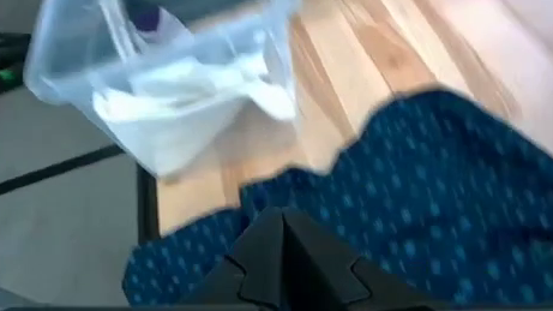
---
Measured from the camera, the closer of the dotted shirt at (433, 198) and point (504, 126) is the dotted shirt at (433, 198).
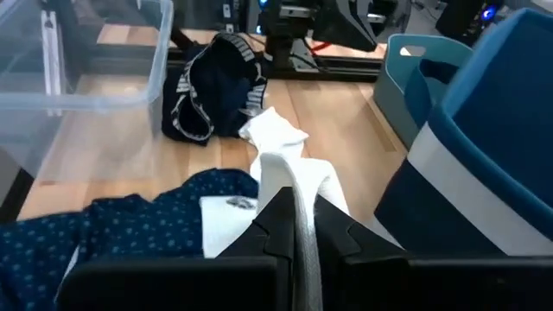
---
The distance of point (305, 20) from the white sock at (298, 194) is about 0.440 m.
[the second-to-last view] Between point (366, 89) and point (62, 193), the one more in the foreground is point (366, 89).
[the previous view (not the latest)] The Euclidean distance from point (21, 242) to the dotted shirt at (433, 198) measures 1.574 m.
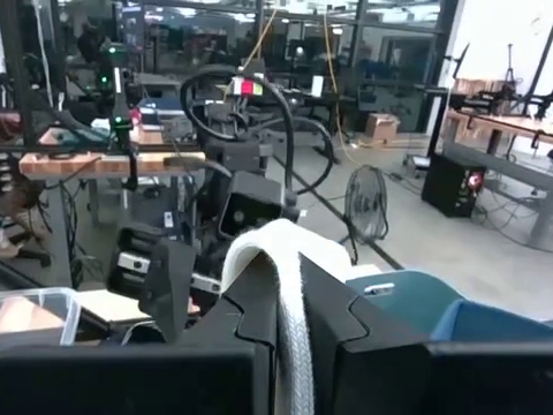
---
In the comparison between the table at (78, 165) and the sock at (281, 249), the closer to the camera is the sock.
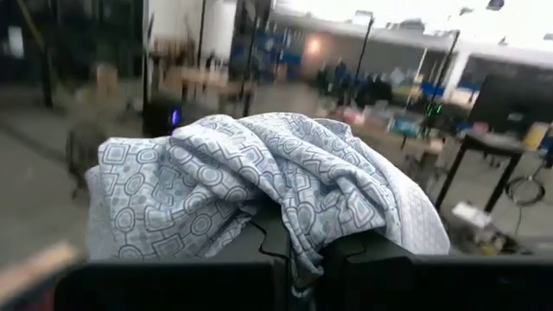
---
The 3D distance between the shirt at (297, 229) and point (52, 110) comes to 4.529 m.
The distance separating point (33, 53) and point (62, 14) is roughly 0.614 m.
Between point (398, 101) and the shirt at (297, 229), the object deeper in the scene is point (398, 101).
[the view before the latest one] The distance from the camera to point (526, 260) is 2.642 m.
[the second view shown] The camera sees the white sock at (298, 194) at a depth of 0.091 m.
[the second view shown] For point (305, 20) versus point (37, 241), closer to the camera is point (37, 241).
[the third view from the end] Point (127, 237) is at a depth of 0.255 m.
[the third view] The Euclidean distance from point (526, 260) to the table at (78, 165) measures 2.799 m.
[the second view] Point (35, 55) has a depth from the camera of 0.376 m.
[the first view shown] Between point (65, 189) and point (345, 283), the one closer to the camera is point (345, 283).
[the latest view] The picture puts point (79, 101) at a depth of 3.937 m.
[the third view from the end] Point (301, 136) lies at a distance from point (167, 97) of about 0.219 m.
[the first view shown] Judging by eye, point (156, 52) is 0.228 m from the camera.
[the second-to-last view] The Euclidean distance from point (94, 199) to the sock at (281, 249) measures 2.767 m.
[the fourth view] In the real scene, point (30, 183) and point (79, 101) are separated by 2.149 m, point to point.
